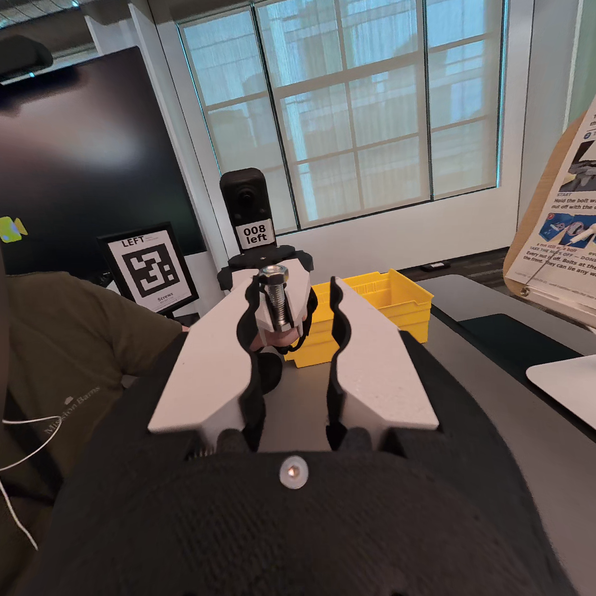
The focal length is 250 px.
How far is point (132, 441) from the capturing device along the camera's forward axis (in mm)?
59

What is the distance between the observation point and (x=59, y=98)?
120.2 cm

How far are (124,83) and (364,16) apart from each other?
7.880 feet

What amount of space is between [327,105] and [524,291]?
2.947 m

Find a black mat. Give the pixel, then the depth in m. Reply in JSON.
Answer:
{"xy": [516, 335], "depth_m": 0.458}

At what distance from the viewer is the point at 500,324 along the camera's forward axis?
0.496 meters

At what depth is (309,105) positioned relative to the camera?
2531mm

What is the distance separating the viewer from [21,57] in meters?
1.076

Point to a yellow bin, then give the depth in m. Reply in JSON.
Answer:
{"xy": [403, 309], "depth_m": 0.457}

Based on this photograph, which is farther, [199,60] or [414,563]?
[199,60]

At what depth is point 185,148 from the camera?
7.809ft

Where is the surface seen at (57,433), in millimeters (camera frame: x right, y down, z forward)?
(-293, 165, 305)

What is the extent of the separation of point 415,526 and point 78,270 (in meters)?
2.000

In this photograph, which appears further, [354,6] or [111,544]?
[354,6]

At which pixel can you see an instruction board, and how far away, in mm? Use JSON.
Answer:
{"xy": [564, 225], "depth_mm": 299}

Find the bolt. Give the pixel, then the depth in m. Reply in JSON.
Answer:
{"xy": [276, 301], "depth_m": 0.161}

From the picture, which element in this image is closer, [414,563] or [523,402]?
[414,563]

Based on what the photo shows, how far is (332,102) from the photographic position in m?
2.529

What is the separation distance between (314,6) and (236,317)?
11.246 feet

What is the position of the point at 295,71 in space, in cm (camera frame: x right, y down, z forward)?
(-2.6, -220.5, 243.5)

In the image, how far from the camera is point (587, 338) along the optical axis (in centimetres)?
41.2
